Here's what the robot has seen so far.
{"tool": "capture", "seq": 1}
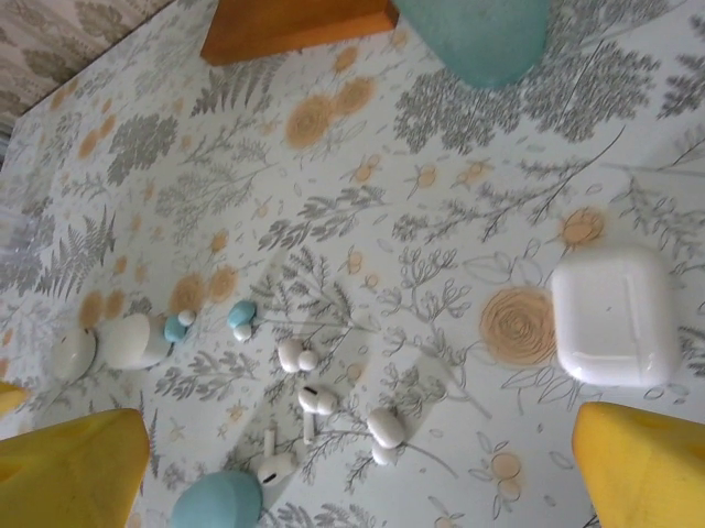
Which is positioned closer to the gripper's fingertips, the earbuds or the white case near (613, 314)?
The white case.
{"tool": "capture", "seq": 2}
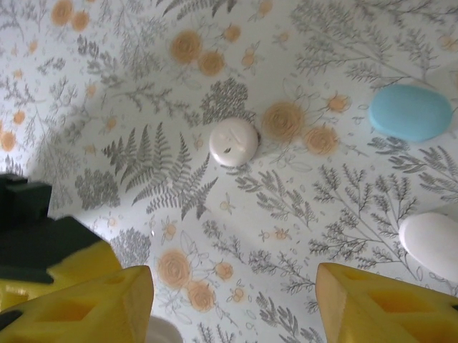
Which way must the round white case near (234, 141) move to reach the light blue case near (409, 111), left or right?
Right.
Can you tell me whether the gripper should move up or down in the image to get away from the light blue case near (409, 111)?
Down.
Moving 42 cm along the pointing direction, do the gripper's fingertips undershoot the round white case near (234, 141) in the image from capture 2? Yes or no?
No.
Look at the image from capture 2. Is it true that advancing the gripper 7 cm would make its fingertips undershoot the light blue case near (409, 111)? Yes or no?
Yes.
